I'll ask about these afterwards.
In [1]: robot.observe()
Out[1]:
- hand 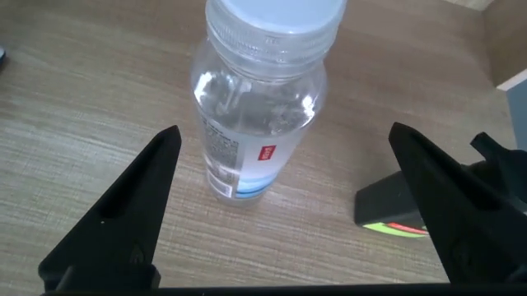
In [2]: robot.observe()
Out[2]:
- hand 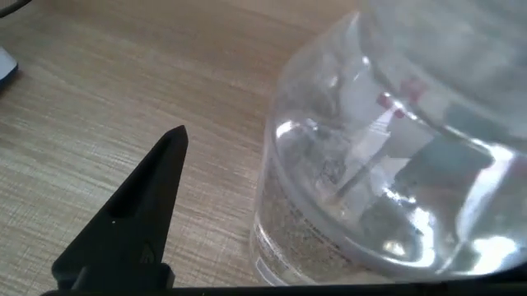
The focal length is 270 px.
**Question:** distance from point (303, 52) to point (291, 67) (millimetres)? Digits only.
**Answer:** 27

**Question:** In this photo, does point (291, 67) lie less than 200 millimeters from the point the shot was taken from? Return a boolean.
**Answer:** False

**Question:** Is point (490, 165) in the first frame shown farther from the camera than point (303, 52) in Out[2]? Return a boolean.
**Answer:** False

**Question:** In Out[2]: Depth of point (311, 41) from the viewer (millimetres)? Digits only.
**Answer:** 286

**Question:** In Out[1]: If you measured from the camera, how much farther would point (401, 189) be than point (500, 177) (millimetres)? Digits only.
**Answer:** 52

